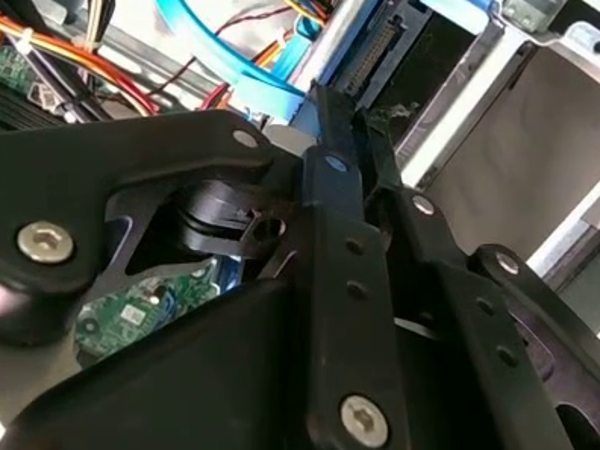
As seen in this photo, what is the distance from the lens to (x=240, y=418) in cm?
6.8

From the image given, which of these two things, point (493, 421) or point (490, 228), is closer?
point (493, 421)

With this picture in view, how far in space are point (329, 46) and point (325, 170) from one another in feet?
0.201

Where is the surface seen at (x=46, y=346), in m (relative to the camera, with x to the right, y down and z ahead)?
(-0.030, 0.014, 0.072)

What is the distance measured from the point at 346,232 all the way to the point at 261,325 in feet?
0.075

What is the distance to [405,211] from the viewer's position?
11.8cm

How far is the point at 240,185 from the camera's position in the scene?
10.7 cm

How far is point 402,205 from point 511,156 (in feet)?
0.508

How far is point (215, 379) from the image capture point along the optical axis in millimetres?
71

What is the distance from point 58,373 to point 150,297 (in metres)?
0.308

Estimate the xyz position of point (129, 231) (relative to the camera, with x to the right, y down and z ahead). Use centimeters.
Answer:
(-2.7, 0.1, 9.5)

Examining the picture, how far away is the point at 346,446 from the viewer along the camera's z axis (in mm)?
63

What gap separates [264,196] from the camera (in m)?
0.110

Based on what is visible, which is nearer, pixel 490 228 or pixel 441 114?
pixel 441 114

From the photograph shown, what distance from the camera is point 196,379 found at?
7.0 centimetres

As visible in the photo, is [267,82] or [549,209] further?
[549,209]

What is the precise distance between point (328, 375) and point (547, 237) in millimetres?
116

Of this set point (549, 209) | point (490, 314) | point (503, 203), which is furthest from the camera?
point (503, 203)

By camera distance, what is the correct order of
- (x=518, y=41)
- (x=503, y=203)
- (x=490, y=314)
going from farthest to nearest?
(x=503, y=203), (x=518, y=41), (x=490, y=314)

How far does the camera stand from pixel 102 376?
0.066 meters

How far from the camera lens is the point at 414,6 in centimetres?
14.7

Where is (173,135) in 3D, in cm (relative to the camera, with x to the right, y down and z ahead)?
(-2.1, -1.5, 10.0)

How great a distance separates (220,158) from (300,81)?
0.073 m
